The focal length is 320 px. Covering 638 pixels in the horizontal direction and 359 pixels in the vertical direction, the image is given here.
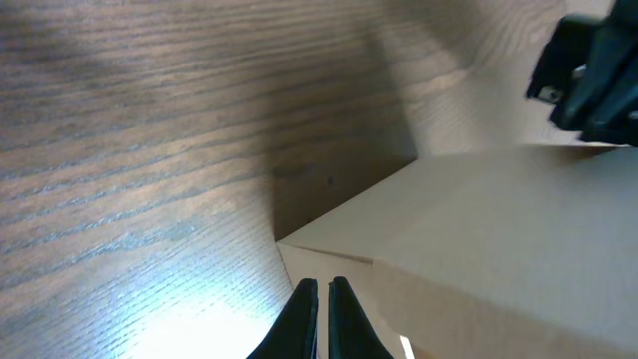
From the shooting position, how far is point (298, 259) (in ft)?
0.67

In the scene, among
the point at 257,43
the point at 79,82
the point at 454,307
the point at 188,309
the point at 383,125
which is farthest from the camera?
the point at 383,125

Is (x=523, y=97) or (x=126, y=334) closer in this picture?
(x=126, y=334)

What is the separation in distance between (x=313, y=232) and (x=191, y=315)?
9.1 centimetres

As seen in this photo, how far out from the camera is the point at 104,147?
0.573 feet

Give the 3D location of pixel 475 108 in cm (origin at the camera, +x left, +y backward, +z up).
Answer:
(-20.6, -43.2, 9.7)

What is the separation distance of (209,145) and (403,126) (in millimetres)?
203

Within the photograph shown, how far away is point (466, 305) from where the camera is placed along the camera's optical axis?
0.11 meters

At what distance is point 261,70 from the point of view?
0.24m

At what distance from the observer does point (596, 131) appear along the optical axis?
181 millimetres

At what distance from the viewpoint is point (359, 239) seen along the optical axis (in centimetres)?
17.1

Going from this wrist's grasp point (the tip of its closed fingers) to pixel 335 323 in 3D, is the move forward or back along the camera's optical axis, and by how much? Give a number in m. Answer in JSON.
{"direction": "back", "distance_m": 0.026}

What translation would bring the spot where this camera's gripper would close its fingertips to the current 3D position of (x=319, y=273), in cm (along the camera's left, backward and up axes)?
(0.0, -8.8, -1.9)

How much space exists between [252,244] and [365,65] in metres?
0.19

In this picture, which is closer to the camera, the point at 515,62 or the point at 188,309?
the point at 188,309

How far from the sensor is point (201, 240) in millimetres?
204

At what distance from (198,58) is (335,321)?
195 mm

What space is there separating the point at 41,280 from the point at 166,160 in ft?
0.28

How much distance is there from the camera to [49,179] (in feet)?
0.52

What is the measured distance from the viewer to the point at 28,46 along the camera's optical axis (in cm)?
15.7

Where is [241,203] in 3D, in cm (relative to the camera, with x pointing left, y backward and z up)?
(5.5, -22.2, -1.6)

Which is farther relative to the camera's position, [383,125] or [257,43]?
[383,125]

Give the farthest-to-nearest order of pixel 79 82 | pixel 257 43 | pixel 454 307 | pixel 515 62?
1. pixel 515 62
2. pixel 257 43
3. pixel 79 82
4. pixel 454 307

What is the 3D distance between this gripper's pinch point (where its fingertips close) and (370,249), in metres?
0.06

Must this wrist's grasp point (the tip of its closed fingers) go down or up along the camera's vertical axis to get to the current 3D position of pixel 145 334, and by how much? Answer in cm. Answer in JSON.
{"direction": "down", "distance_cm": 5.4}

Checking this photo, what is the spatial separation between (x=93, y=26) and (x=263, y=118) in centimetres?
11.0

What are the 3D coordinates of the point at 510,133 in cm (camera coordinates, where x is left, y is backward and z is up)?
(-29.4, -49.9, 7.3)
